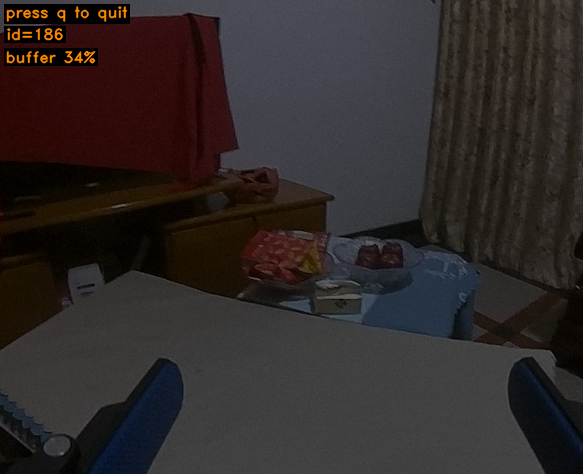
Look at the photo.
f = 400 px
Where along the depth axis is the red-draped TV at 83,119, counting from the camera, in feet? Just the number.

4.5

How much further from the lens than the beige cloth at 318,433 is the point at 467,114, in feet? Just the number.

6.2

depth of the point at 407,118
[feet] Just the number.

8.8

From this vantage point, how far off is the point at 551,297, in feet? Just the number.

6.7

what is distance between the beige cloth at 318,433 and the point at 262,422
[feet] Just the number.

0.3

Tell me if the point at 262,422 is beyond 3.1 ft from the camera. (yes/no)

no

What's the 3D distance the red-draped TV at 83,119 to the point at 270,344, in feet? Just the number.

3.7

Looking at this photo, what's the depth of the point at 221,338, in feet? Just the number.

3.0

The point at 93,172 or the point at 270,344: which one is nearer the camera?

point at 270,344

